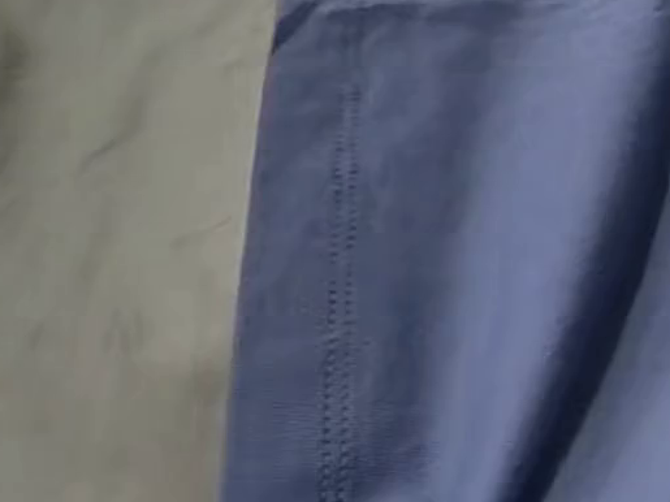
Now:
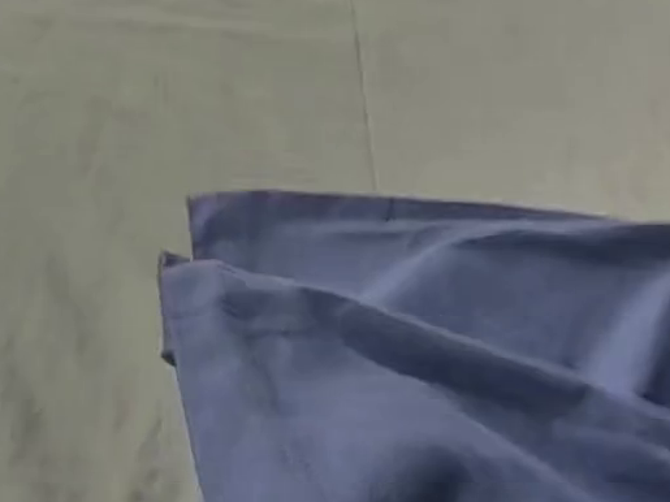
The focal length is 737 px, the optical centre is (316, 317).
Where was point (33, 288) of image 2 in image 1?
out of view
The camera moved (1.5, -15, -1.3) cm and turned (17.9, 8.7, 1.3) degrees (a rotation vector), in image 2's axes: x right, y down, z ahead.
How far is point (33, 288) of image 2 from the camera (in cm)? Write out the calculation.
Same point in image 1: out of view, so can't triangulate
Depth ≈ 30.3 cm
